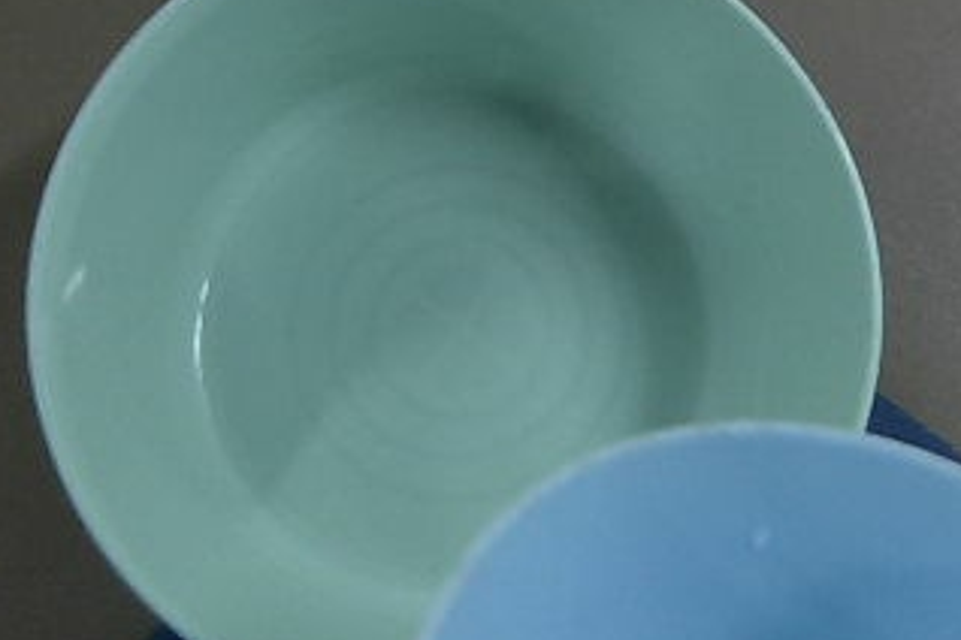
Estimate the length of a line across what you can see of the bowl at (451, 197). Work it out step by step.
Physical span ≈ 12.0 cm
Edges: (67, 482), (781, 46)
Span in pixels = √((781 - 67)² + (482 - 46)²) = 837 px
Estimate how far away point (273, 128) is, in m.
0.233
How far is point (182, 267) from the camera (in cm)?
22.5
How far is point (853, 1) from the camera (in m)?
0.274
